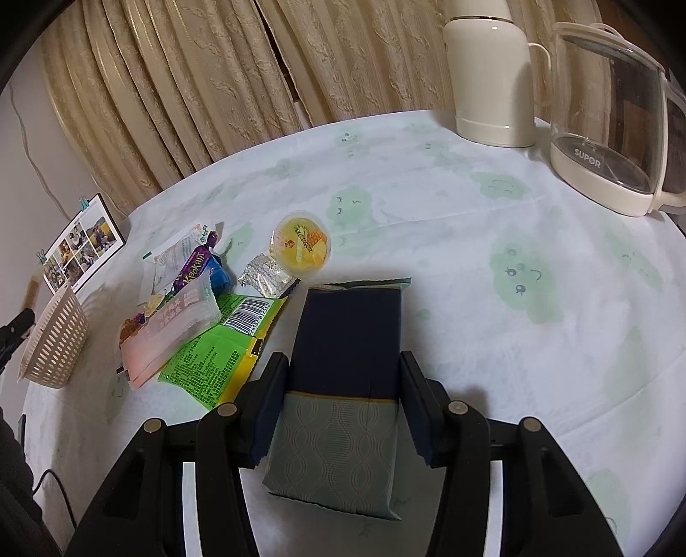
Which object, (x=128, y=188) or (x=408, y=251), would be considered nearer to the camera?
(x=408, y=251)

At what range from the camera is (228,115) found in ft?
2.359

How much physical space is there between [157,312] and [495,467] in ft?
0.767

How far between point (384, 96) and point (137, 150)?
0.945m

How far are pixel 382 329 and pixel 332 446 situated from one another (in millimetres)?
57

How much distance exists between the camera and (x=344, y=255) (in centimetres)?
19.3

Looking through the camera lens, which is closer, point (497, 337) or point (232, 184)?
point (497, 337)

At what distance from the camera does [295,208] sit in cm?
26.3

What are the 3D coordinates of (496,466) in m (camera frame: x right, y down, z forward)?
(0.065, 0.074, 0.078)

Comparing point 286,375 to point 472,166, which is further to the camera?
point 472,166

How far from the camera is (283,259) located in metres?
0.181

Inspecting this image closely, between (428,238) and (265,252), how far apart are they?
0.137 metres

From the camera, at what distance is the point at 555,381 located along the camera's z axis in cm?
9.2

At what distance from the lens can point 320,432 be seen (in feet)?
0.302

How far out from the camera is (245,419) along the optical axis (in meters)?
0.071

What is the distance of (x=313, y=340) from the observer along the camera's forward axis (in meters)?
0.120

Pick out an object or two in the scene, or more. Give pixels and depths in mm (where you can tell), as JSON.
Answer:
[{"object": "pink packet", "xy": [171, 330], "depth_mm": 152}, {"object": "silver sachet", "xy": [267, 274], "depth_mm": 189}, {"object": "purple bar", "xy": [195, 271], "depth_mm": 190}, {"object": "black cable", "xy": [63, 490]}, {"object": "basket", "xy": [55, 339]}, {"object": "glass kettle", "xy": [612, 115]}]

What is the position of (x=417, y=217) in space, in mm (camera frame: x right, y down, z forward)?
(61, -59, 200)
